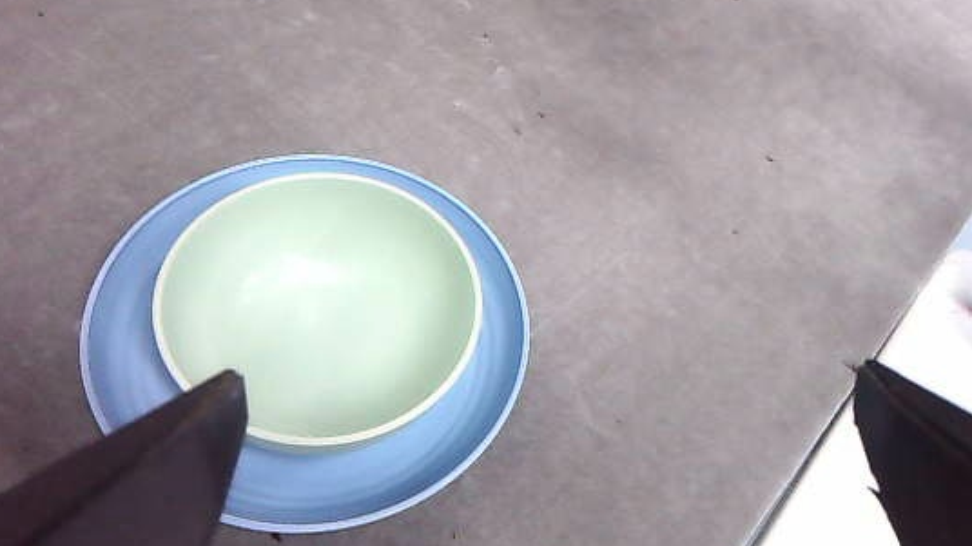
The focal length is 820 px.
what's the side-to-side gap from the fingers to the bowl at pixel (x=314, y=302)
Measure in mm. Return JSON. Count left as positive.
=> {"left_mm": 122}
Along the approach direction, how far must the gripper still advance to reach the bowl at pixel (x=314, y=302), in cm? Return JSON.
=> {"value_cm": 26.7}
